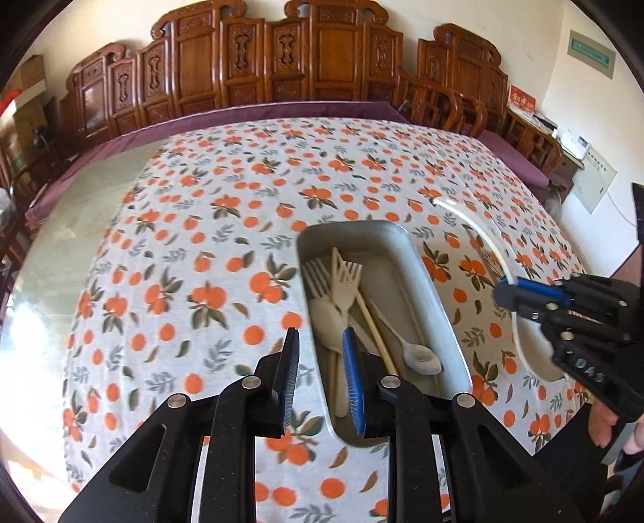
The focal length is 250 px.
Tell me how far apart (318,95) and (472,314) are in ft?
4.02

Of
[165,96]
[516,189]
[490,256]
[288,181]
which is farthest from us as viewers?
[165,96]

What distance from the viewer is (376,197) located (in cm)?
37.5

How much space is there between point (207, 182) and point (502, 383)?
1.737 ft

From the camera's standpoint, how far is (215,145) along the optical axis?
47.0 centimetres

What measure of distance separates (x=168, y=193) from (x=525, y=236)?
0.68 metres

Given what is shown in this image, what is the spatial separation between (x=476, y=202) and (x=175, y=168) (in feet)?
2.01

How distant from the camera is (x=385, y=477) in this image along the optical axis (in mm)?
161

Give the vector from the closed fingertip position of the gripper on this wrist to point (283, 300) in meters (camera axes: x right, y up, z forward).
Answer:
(-0.040, 0.006, 0.131)

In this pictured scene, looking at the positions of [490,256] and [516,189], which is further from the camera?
[516,189]

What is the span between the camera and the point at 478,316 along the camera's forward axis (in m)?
0.26

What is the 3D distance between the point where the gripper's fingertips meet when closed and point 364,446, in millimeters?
91

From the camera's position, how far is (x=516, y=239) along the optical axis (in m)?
0.35

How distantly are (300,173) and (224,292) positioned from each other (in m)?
0.25

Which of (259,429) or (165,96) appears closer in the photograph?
(259,429)

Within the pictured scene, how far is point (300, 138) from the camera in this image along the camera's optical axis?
48.8 centimetres

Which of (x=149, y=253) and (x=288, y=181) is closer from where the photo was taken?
(x=149, y=253)

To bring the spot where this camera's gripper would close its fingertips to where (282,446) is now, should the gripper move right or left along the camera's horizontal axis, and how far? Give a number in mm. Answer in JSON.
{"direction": "left", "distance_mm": 34}

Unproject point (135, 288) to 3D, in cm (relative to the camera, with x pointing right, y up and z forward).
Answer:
(-24.1, -1.9, 25.4)

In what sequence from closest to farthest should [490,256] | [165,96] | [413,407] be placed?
1. [413,407]
2. [490,256]
3. [165,96]

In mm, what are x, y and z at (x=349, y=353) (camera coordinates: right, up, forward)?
(12, -35, 103)

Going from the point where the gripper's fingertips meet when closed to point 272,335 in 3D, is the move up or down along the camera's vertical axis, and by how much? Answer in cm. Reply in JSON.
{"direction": "down", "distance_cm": 2.7}

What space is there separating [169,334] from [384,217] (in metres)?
0.32

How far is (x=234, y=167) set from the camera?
411 millimetres

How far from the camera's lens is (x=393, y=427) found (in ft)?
0.22

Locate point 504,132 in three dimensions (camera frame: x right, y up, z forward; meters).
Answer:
(1.203, 0.929, 1.098)

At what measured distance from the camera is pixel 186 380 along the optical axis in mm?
202
